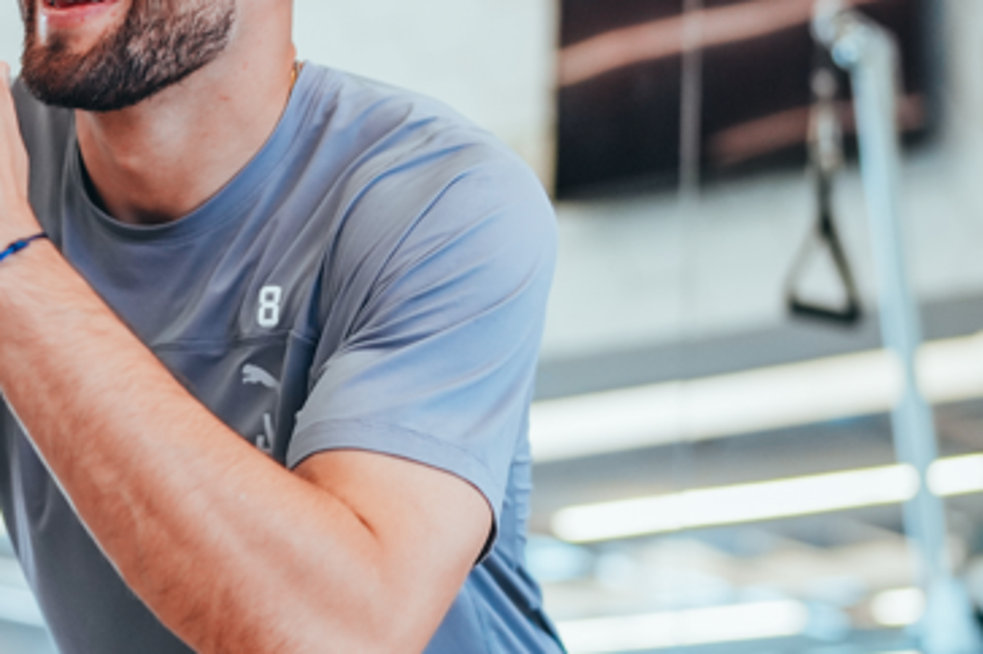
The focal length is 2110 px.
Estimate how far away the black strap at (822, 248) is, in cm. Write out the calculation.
Edges: (816, 175), (854, 326)
True span: about 23.4 cm
Span in pixels = sqrt((854 - 816)^2 + (326 - 175)^2) = 156 px
Distance = focal length * true span / span in pixels = 2110 * 23.4 / 156 = 316.5 cm
